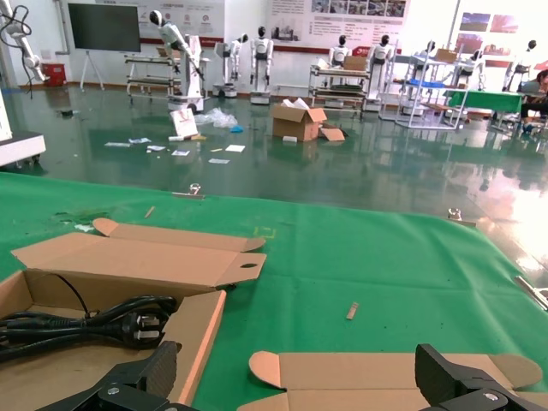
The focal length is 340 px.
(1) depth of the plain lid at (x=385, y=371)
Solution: 0.358 m
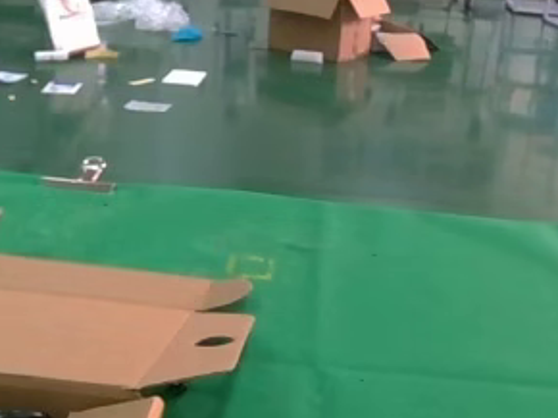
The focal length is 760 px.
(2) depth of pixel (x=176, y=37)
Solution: 4.414 m
